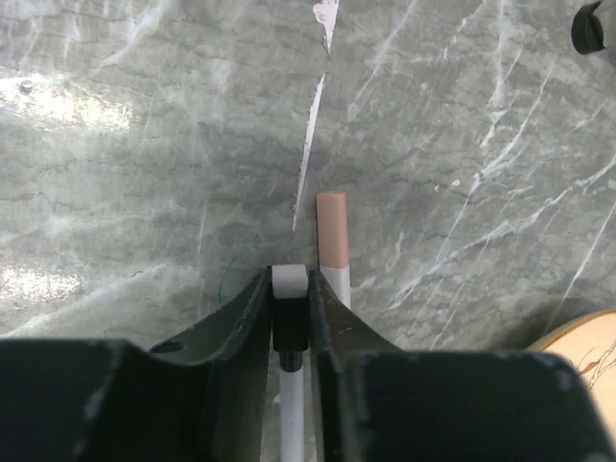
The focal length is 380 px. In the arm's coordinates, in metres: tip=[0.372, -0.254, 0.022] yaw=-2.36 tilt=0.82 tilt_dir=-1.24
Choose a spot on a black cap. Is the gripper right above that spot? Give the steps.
Black cap: at (587, 31)
Going straight down, the gripper lands at: (284, 273)
Offset right in the image ≈ 0.159 m
Offset up in the image ≈ 0.113 m
Image right, in the arm's axes = (cos(yaw), sin(yaw)) = (cos(-2.36), sin(-2.36)) = (-0.710, -0.704)
Image up, in the arm's axes = (-sin(yaw), cos(yaw)) = (0.704, -0.710)
Move = offset right × image right + offset up × image up = 0.159 × (-0.710, -0.704) + 0.113 × (0.704, -0.710) = (-0.033, -0.192) m
Goal = tip + move = (0.372, -0.254) + (-0.033, -0.192) = (0.339, -0.446) m
Distance to move = √((-0.033)² + (-0.192)²) = 0.195 m
Lined up (within 0.02 m)? 0.195 ≥ 0.02, so no
